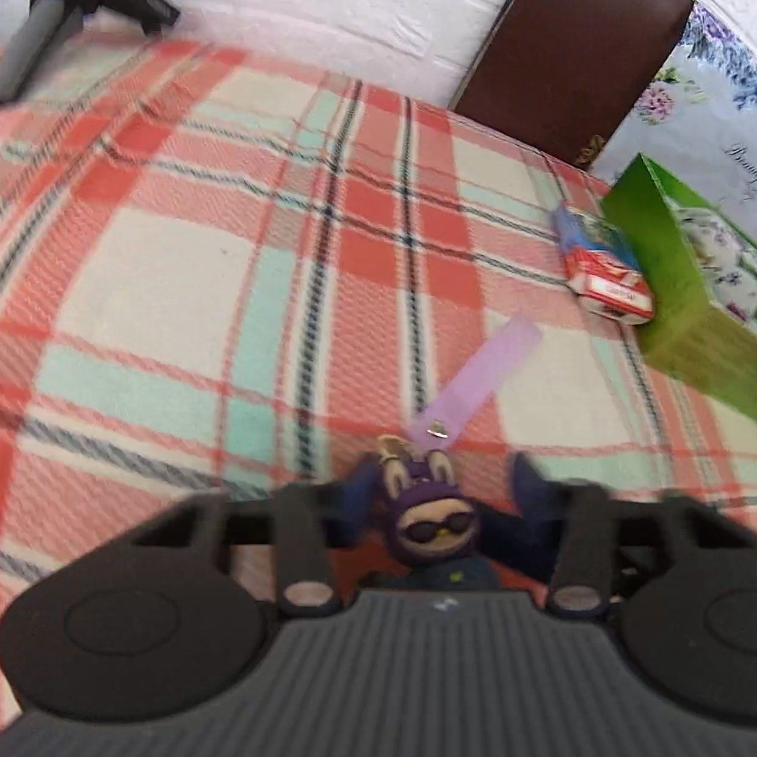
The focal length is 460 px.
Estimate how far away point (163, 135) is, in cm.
21.1
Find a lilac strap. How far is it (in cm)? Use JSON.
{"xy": [479, 379], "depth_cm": 21.5}
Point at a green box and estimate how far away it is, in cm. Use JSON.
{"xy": [699, 306], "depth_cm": 24.9}
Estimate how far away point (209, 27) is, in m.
0.315
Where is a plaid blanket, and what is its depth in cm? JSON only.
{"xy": [180, 269], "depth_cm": 17.4}
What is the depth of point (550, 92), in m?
0.402
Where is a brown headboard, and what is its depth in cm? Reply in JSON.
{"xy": [577, 55], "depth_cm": 36.8}
